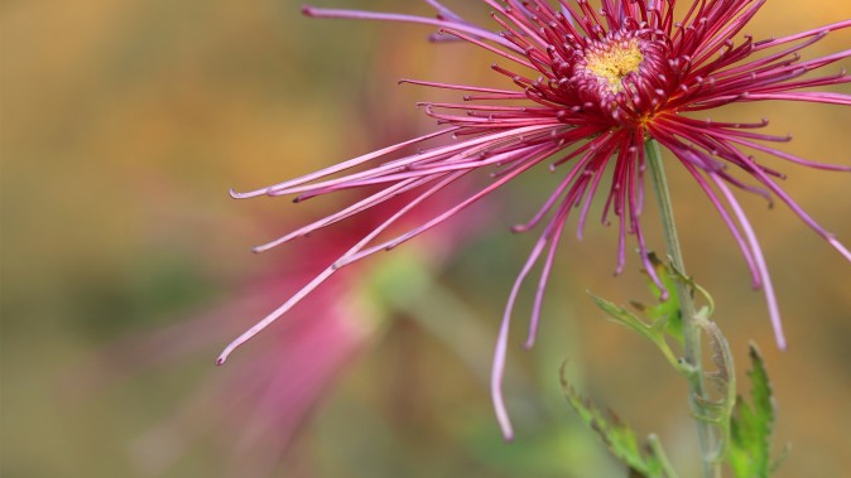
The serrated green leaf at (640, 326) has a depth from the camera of 9 inches.
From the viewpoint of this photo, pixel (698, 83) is 10 inches away.
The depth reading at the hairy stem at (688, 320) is 10 inches.
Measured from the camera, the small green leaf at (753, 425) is 10 inches away.
